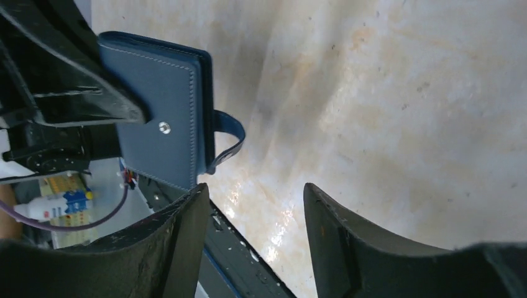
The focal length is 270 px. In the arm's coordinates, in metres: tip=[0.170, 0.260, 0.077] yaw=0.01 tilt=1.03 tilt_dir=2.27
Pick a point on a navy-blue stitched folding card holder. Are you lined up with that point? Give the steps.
Navy-blue stitched folding card holder: at (163, 69)
Going straight down, the gripper lands at: (324, 170)
Offset right in the image ≈ -0.055 m
Offset up in the image ≈ 0.067 m
Image right, in the arm's axes = (cos(yaw), sin(yaw)) = (cos(0.01), sin(0.01)) = (1.000, 0.010)
Image up, in the arm's axes = (-sin(yaw), cos(yaw)) = (-0.010, 1.000)
Move = offset right × image right + offset up × image up = -0.055 × (1.000, 0.010) + 0.067 × (-0.010, 1.000) = (-0.056, 0.066) m
Goal = tip + move = (0.170, 0.260) + (-0.056, 0.066) = (0.114, 0.326) m
Length of the move = √((-0.056)² + 0.066²) = 0.087 m
Lined up (within 0.02 m)? 0.087 ≥ 0.02, so no
